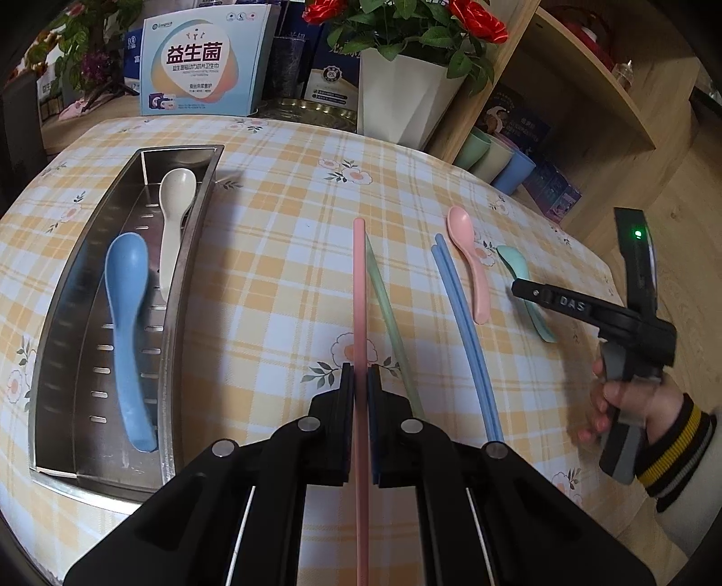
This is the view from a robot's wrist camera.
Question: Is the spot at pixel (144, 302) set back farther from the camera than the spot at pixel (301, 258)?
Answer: No.

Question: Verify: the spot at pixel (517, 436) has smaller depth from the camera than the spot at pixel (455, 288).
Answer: Yes.

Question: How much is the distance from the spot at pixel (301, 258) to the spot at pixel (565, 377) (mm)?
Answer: Estimated: 297 millimetres.

